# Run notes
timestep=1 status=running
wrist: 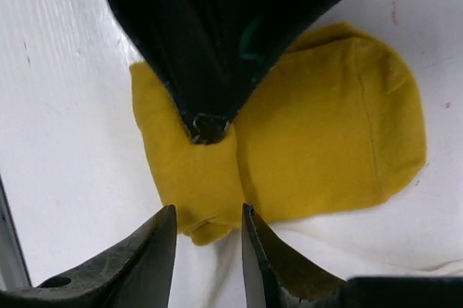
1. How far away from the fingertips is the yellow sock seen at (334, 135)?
About 75 mm.
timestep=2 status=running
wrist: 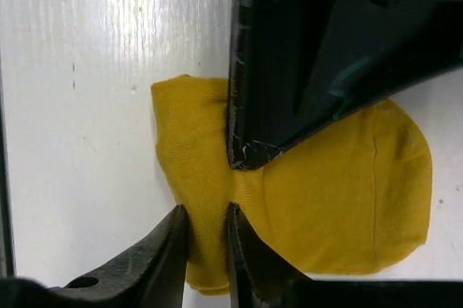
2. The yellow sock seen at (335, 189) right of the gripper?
Yes.
